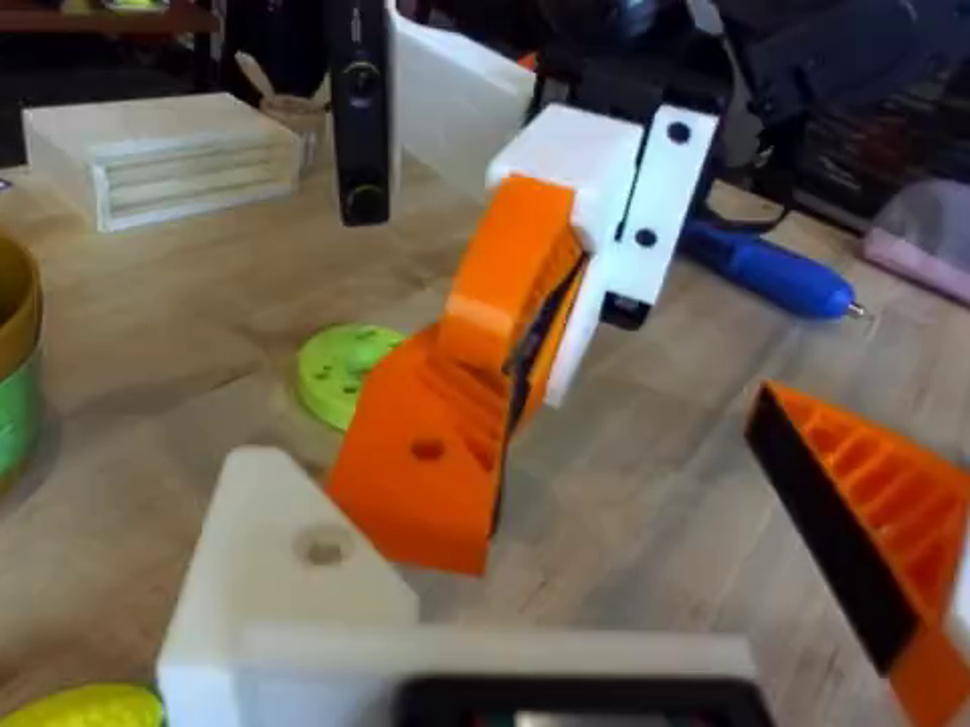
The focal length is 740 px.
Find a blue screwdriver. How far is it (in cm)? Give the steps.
Pixel: (754, 263)
Edge pixels: (762, 295), (784, 250)
Apparent span = sqrt((784 - 762)^2 + (295 - 250)^2) = 50 px
Real span ≈ 4.4 cm
Depth = focal length * real span / apparent span = 740 * 4.4 / 50 = 65.1 cm
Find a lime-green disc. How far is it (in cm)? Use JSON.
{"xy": [346, 350], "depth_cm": 46.2}
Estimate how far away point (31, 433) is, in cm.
34.6
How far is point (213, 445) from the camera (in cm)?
40.3
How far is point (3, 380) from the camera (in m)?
0.298
